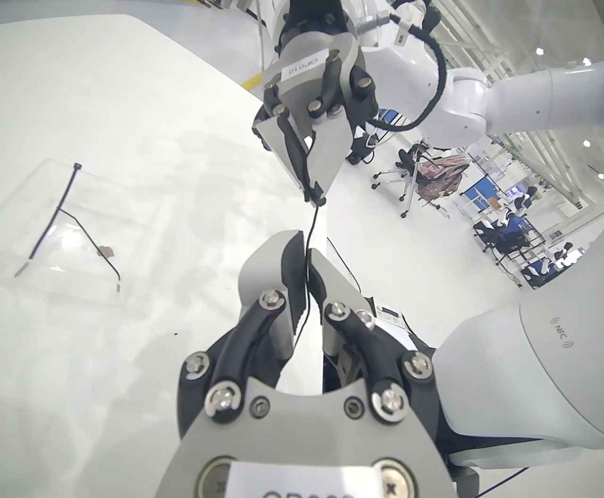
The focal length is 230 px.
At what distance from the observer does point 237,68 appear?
8.296ft

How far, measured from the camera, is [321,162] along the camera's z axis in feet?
0.398

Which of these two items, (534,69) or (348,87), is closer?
(348,87)

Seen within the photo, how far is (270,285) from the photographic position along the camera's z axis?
0.095m

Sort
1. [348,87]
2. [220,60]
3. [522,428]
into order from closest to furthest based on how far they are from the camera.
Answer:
1. [348,87]
2. [522,428]
3. [220,60]

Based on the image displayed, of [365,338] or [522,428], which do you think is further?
[522,428]

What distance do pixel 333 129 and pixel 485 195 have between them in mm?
5272

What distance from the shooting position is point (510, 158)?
4.032 meters

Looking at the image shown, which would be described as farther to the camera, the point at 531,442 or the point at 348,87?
the point at 531,442

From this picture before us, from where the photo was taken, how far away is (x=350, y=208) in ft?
7.346

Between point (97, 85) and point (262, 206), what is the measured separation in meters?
0.286

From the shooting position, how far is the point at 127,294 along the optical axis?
0.180 meters

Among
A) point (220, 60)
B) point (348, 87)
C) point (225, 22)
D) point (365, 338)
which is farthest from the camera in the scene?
point (225, 22)

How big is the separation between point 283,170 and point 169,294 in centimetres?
33.1

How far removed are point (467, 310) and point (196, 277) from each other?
2771 mm

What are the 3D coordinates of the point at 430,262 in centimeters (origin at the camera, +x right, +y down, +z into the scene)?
(137.7, 14.7, 246.8)

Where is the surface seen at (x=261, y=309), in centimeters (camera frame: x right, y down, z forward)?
(-1.6, 2.2, 8.5)

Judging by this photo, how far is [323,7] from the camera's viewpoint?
15.4cm

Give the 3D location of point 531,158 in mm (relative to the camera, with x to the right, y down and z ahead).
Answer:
(4182, -1688, 3864)

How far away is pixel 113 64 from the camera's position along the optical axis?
33.4cm

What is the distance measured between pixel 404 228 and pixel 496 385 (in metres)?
2.518

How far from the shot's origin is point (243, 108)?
0.498 m

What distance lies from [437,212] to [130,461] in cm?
420.7
